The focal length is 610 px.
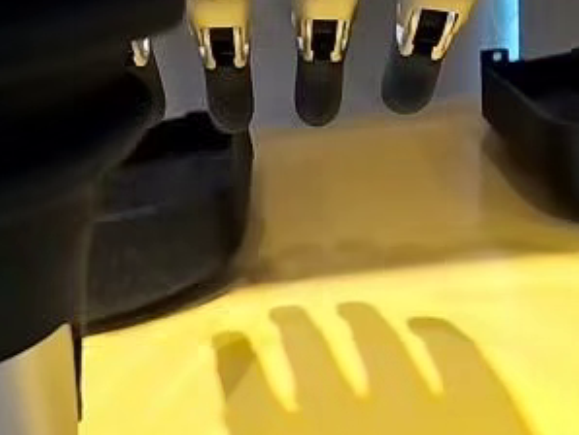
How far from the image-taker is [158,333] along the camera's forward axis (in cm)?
20.7

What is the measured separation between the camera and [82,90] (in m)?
0.06

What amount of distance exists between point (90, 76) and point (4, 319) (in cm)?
2.5

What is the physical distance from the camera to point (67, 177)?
5.6cm

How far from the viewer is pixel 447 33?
15.3 cm

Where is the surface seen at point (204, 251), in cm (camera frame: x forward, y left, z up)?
(22.7, 3.1, -1.3)

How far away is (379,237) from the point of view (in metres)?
0.25

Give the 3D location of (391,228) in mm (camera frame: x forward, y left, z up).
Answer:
(258, -43, -5)

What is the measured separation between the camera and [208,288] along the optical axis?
22.8 centimetres

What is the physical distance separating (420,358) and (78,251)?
12.4 cm

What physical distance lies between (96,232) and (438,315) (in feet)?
0.39

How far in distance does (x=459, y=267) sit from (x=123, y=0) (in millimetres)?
184

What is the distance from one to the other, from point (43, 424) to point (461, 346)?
12.7 centimetres

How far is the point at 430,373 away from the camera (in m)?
0.16

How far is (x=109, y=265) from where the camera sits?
0.714 feet

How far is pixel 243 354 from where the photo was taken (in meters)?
0.18

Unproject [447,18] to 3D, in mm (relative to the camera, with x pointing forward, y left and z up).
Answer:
(148, -38, 48)
